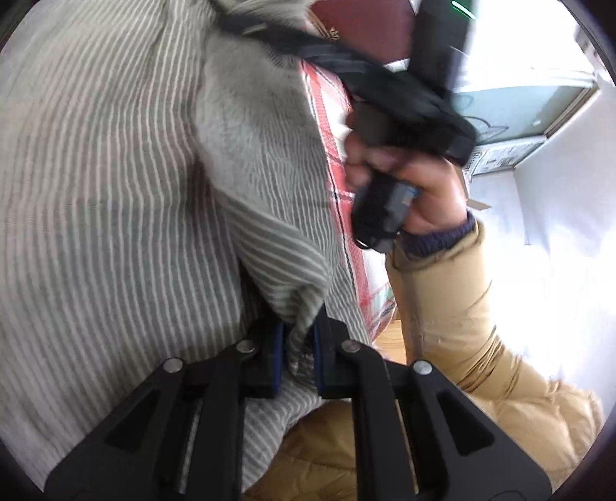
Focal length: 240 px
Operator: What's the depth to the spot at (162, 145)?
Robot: The camera sees the spot at (162, 145) at a depth of 9.9 cm.
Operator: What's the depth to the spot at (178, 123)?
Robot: The camera sees the spot at (178, 123) at a depth of 10.6 cm.
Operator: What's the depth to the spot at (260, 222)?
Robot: The camera sees the spot at (260, 222) at a depth of 9.9 cm.
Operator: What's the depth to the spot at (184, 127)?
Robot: The camera sees the spot at (184, 127) at a depth of 10.8 cm.
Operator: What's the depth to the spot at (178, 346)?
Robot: The camera sees the spot at (178, 346) at a depth of 9.2 cm.
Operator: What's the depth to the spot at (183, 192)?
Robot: The camera sees the spot at (183, 192) at a depth of 10.5 cm.
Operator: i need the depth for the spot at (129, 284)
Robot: From the viewpoint of this photo, the spot at (129, 284) is 8.3 cm away.
